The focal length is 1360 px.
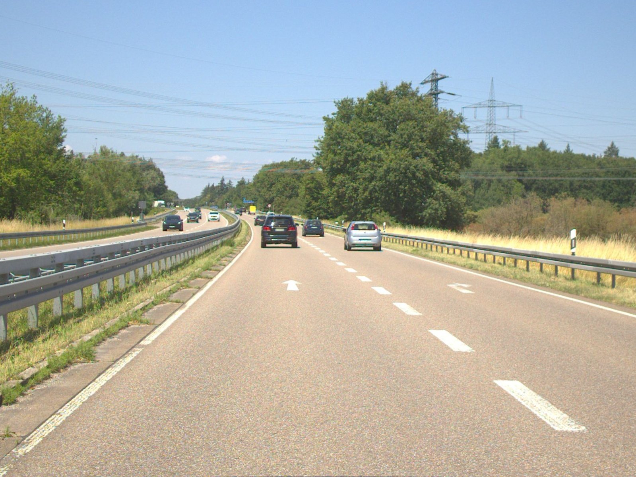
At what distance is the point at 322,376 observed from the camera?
13.3 metres

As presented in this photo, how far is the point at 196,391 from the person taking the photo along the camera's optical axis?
39.2 feet

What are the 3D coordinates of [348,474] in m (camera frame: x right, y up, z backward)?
(0.18, -1.40, -8.15)

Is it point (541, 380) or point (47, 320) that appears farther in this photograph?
point (47, 320)

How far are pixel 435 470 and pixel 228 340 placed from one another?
8.94 m

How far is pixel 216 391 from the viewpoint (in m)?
12.0

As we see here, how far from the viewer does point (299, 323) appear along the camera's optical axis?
780 inches

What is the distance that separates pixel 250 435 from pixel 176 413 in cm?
119

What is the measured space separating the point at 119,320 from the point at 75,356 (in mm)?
4826

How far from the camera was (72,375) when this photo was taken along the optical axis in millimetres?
13137

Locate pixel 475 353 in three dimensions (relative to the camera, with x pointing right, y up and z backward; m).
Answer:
(1.84, -1.33, -15.93)

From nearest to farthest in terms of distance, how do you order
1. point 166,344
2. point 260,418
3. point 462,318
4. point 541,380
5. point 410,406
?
point 260,418, point 410,406, point 541,380, point 166,344, point 462,318

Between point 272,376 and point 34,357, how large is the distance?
248 cm

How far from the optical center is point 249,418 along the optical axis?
34.1 feet

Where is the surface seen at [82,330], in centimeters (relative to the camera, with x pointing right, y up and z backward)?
(-294, -114, -1703)

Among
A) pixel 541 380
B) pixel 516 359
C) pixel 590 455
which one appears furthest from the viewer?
pixel 516 359

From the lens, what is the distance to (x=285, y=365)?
14214 millimetres

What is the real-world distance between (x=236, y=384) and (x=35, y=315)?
5.65 metres

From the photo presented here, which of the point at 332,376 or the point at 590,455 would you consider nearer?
the point at 590,455

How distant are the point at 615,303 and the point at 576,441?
56.0ft

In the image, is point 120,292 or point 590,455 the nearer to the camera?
point 590,455

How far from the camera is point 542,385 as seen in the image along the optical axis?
1280 centimetres

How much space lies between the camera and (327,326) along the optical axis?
19.4 m
